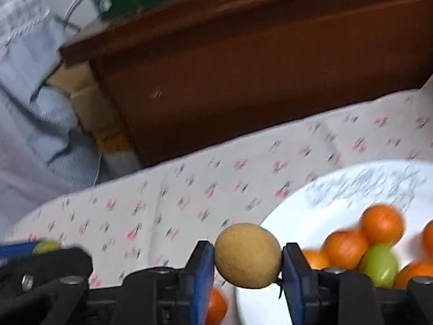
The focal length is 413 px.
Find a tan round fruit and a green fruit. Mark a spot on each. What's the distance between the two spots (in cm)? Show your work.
Tan round fruit: pixel (249, 256), depth ~ 14.1 cm
Green fruit: pixel (381, 265), depth ~ 24.7 cm
Difference across the image ~ 9.2 cm
Depth difference = 24.7 - 14.1 = 10.6 cm
Straight-line distance = sqrt(difference across the image**2 + depth difference**2) = sqrt(9.2**2 + 10.6**2) = 14.0 cm
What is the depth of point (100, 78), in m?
0.487
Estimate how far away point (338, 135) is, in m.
0.416
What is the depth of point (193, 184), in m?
0.429
